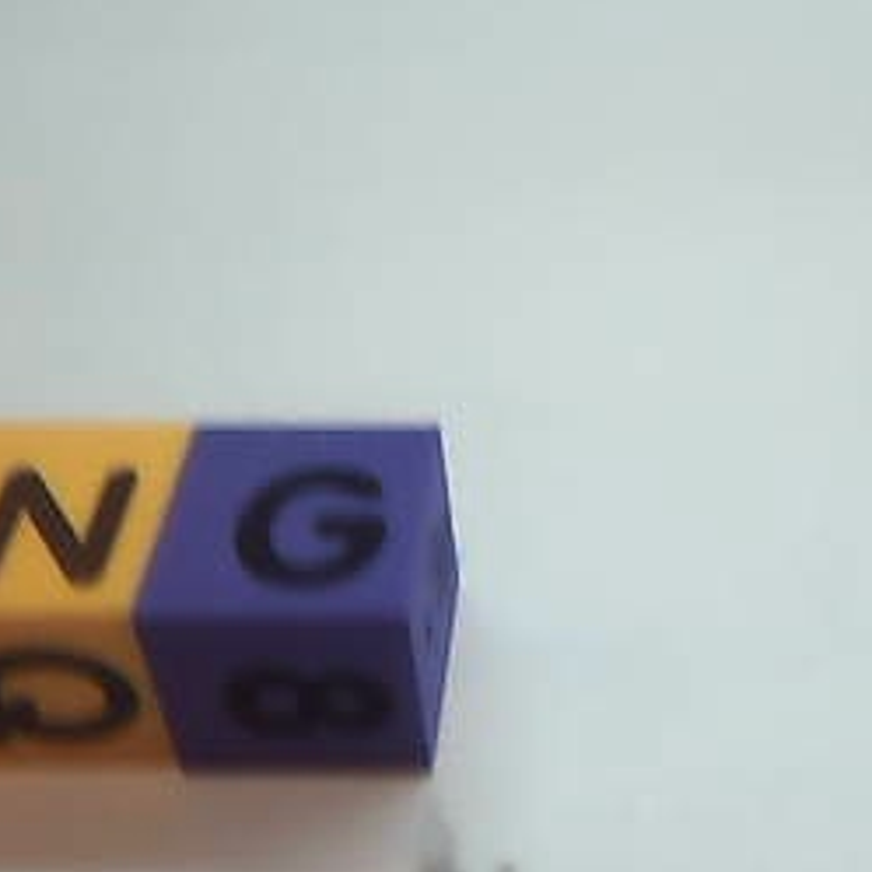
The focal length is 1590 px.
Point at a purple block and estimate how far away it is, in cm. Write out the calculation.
Pixel: (299, 600)
Endpoints: (297, 428), (297, 761)
Size in the image = 761 - 428 = 333 px
Actual size: about 6.5 cm
Distance from the camera = focal length * actual size / size in the image = 1590 * 6.5 / 333 = 31.0 cm
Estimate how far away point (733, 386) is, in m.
0.41
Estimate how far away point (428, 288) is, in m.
0.44
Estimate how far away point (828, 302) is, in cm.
43.2
